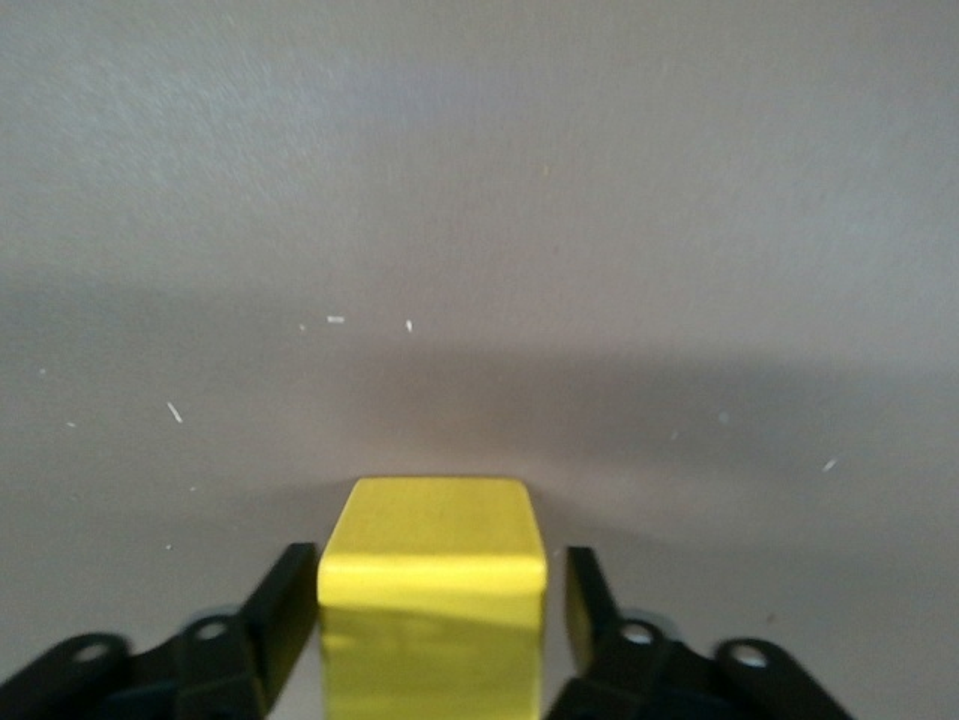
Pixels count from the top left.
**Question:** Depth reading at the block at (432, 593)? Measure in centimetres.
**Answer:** It's roughly 12.3 cm from the lens.

